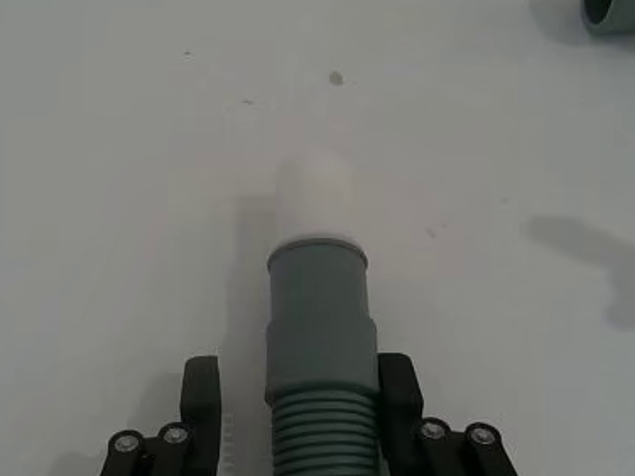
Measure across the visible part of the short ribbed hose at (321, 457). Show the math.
Physical size ≈ 2.3 cm
Edge pixels: (273, 461), (378, 453)
Size in pixels = √((378 - 273)² + (461 - 453)²) = 105 px
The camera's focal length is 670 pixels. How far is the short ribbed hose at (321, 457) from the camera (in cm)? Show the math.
Depth = focal length × physical size / size in pixels = 670 × 2.3 / 105 = 14.7 cm
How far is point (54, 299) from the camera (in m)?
0.191
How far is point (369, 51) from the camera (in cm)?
22.8
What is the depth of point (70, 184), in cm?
20.7
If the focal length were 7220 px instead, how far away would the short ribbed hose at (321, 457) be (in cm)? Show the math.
Depth = focal length × physical size / size in pixels = 7220 × 2.3 / 105 = 158.2 cm
